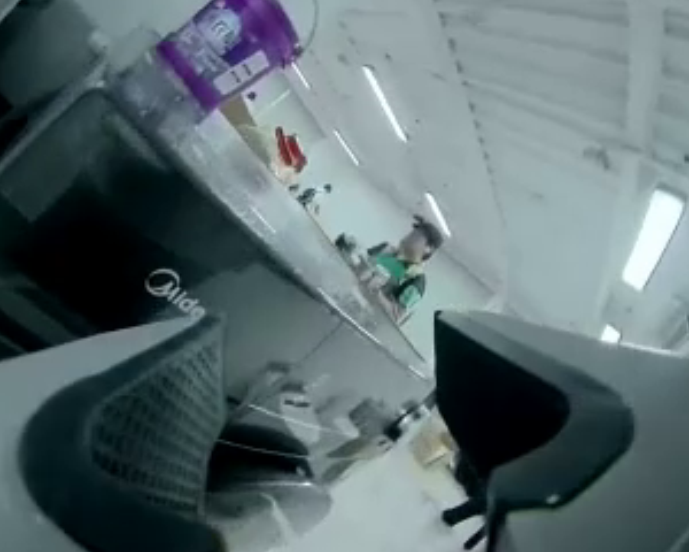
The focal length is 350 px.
From the lens, the surface at (543, 56) is about 1.8 metres away.
Measured point to point, the surface at (483, 189) and the surface at (377, 201) are 3.2 metres apart.
The distance of the surface at (14, 219) from the surface at (437, 14) is about 3.0 metres.
In this image, the depth of the surface at (276, 392) is roughly 0.3 metres.
The distance separating the surface at (426, 132) and the surface at (276, 392) is roughly 4.2 metres.
